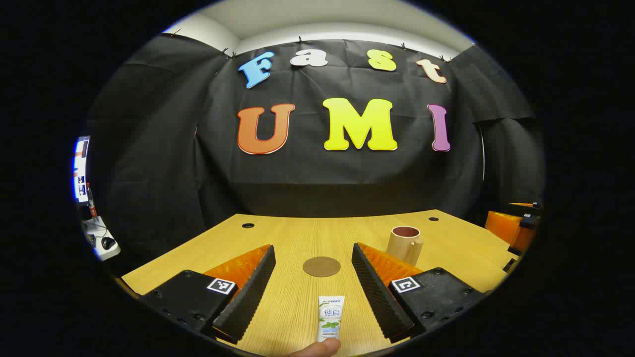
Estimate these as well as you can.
<question>Please estimate how far the desk near (297, 238) lies from the round brown coaster near (321, 266). Answer in a sentence.</question>
<answer>As the crow flies, the desk near (297, 238) to the round brown coaster near (321, 266) is 17.0 cm.</answer>
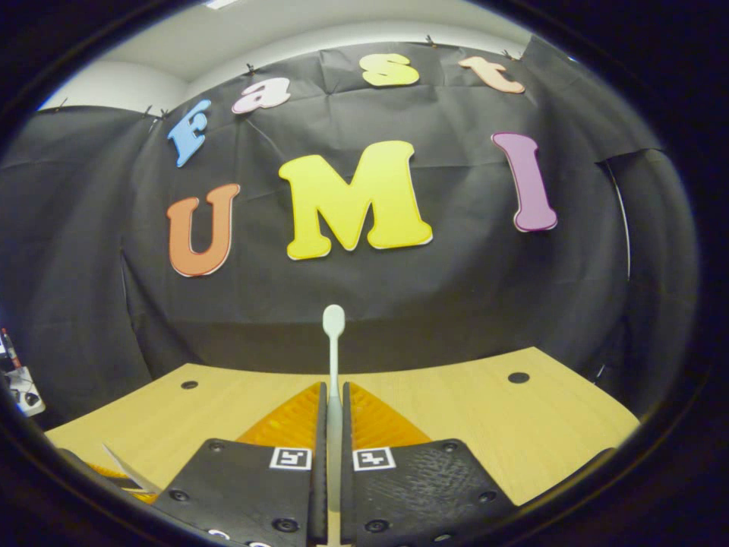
<question>Please estimate how far the surface at (375, 159) lies from the surface at (308, 287). Answer in a sentence.</question>
<answer>As the crow flies, the surface at (375, 159) to the surface at (308, 287) is 40.4 cm.</answer>
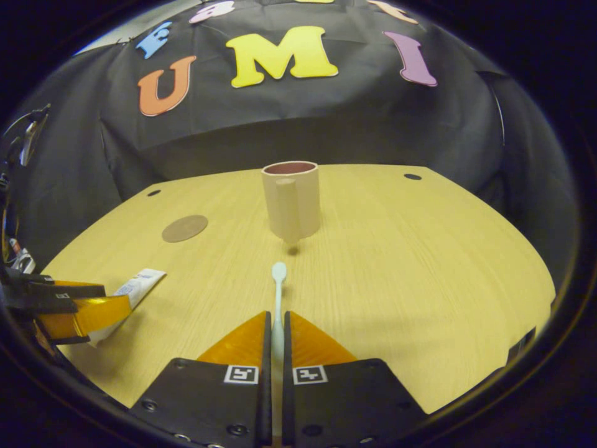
<question>Please estimate how far the surface at (225, 140) lies from the coaster near (184, 229). Answer in a sentence.</question>
<answer>As the crow flies, the surface at (225, 140) to the coaster near (184, 229) is 41.3 cm.</answer>
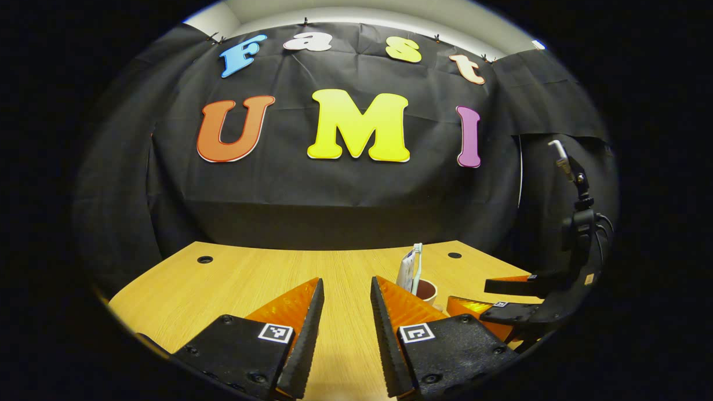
<question>Please estimate how far the surface at (346, 188) lies from the cup near (428, 290). Answer in a sentence.</question>
<answer>As the crow flies, the surface at (346, 188) to the cup near (428, 290) is 42.6 cm.</answer>
